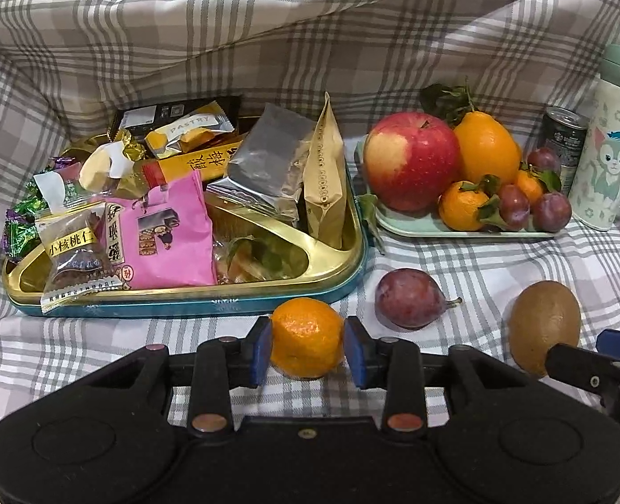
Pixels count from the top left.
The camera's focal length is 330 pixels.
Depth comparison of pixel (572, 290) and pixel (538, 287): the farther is pixel (572, 290).
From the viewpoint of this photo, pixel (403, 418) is 6.2 cm away.
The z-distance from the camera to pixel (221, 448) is 5.4 cm.
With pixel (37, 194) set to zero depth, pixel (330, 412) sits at -6.1 cm.
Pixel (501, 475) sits 4.1 cm from the camera.
